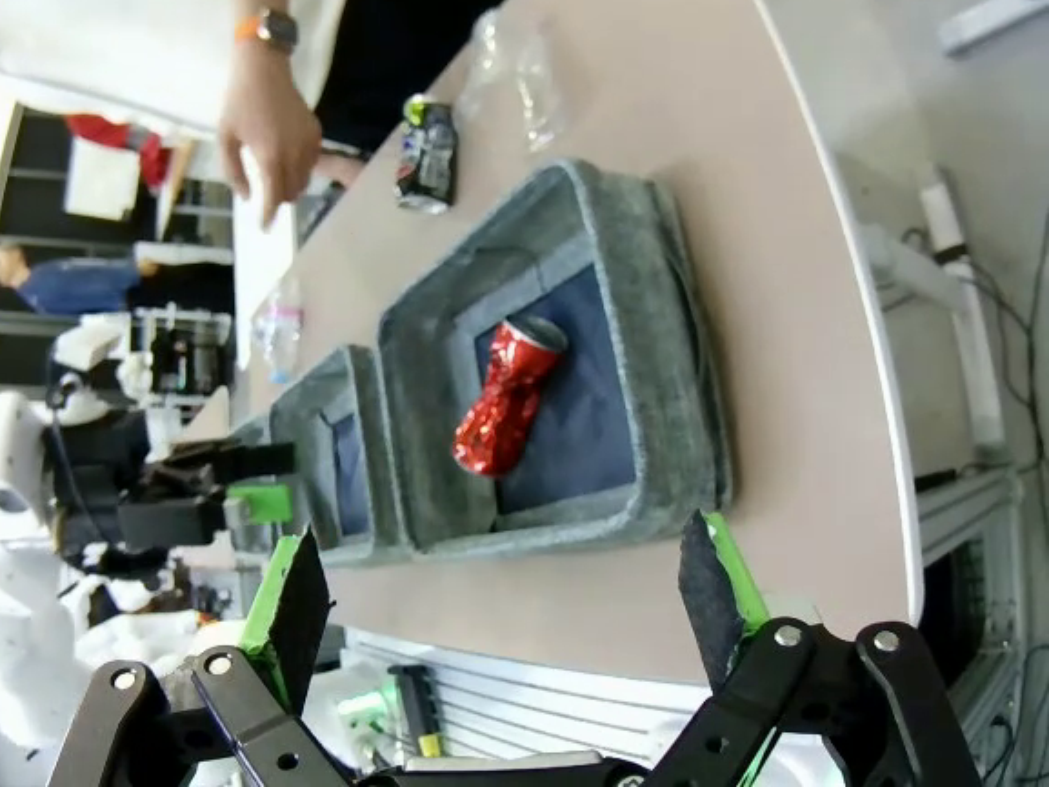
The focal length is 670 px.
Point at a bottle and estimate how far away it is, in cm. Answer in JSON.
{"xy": [279, 318], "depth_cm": 103.9}
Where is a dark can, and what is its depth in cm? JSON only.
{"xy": [424, 182], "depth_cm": 63.8}
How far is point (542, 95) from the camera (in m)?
0.536
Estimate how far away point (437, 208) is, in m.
0.664
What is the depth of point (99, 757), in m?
0.075
